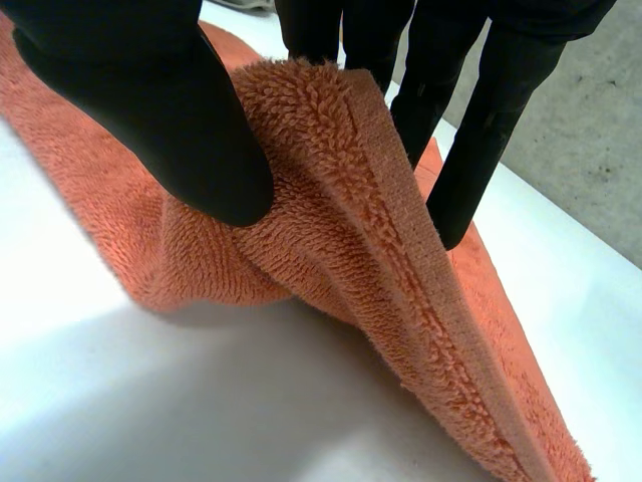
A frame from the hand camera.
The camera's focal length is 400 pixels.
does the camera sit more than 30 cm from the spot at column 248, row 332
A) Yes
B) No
B
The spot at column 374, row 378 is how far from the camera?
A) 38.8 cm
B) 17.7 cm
B
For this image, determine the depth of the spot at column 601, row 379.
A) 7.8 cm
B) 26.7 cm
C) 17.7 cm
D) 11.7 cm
B
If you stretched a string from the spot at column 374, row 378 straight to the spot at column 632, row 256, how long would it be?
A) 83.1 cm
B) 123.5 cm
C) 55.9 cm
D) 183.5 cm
C
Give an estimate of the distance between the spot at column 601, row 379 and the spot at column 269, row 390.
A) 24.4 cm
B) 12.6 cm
A
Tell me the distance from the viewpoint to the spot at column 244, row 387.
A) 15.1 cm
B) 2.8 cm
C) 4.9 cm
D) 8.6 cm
A
